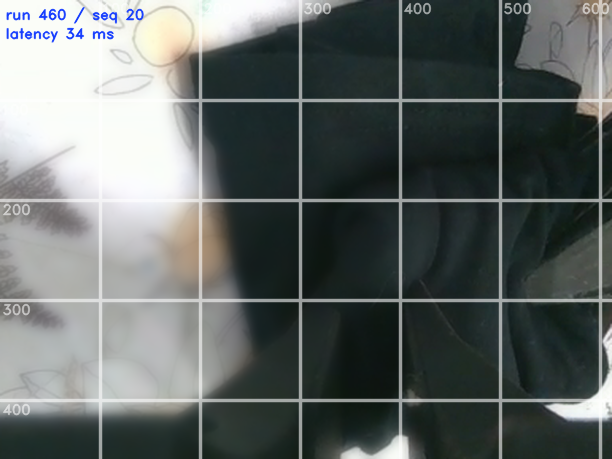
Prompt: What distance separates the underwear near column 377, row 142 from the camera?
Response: 14.4 cm

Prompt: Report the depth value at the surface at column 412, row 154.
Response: 14.8 cm

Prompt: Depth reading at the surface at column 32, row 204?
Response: 13.3 cm

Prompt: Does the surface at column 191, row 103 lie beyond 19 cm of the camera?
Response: no

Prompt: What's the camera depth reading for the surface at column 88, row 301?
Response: 14.1 cm

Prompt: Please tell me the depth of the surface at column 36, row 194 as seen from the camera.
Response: 13.3 cm

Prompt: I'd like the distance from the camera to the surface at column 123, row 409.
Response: 14.8 cm

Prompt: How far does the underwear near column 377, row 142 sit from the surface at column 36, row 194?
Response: 6.7 cm

